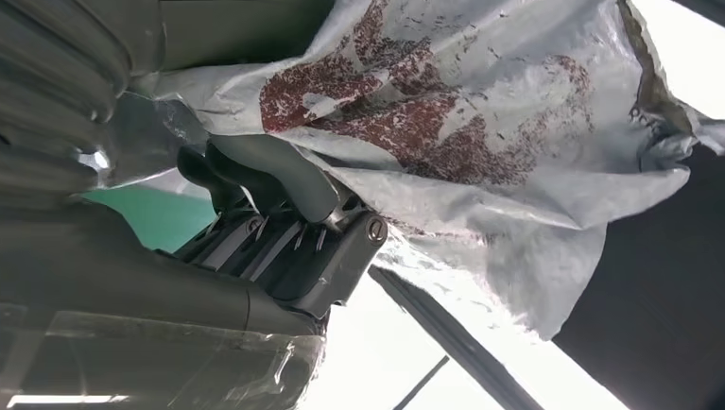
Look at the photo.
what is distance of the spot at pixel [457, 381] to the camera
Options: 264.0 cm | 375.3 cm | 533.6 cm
264.0 cm
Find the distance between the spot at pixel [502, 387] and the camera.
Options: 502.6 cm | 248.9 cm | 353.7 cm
248.9 cm
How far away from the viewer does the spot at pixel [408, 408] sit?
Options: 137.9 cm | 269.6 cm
269.6 cm
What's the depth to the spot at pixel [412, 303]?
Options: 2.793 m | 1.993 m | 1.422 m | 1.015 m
2.793 m
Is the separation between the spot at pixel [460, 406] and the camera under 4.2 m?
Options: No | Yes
Yes
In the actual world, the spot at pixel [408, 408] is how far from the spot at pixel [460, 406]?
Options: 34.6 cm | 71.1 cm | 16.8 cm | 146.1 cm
34.6 cm
